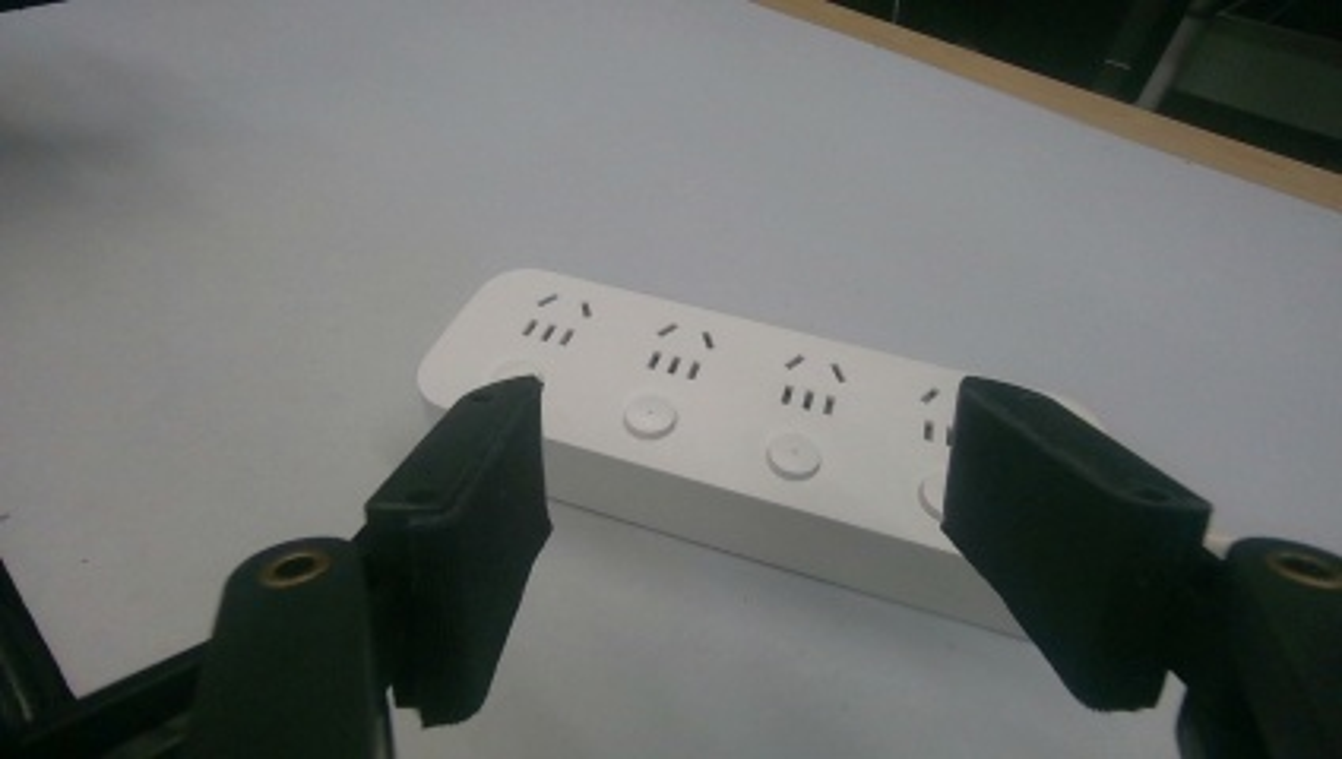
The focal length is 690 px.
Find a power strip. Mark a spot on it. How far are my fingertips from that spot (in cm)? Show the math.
Where the fingertips would meet: at (724, 419), depth ~ 11.2 cm
Power strip: at (751, 434), depth ~ 19.5 cm
Forward = object depth - fingertip depth = 19.5 - 11.2 = 8.3 cm
Right of the fingertips ~ 1.4 cm
Down from the fingertips ~ 0.9 cm
Total distance = sqrt(forward**2 + right**2 + down**2) = sqrt(8.3**2 + 1.4**2 + 0.9**2) = 8.5 cm
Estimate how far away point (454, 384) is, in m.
0.202
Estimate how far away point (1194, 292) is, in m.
0.303
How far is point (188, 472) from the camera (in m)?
0.212
